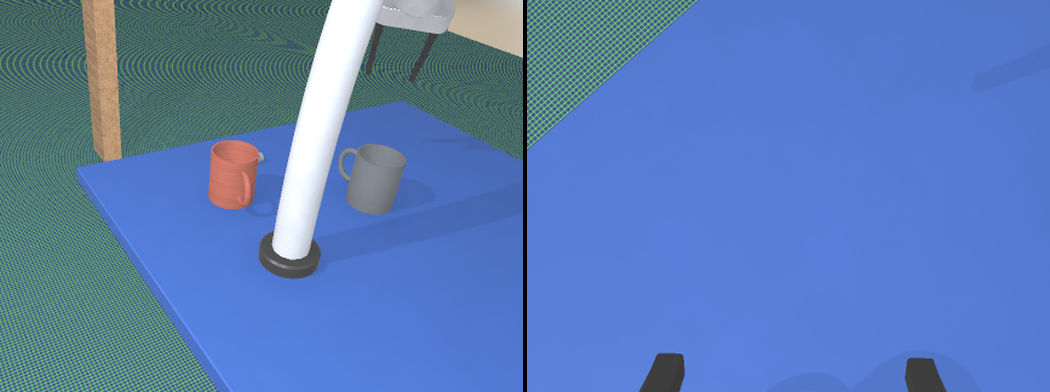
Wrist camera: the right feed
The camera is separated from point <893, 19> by 356 millimetres.
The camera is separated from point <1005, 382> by 327 millimetres.
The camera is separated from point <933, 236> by 339 millimetres.
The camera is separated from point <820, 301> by 336 millimetres.
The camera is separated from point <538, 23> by 1161 millimetres.
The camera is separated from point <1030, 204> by 339 millimetres.
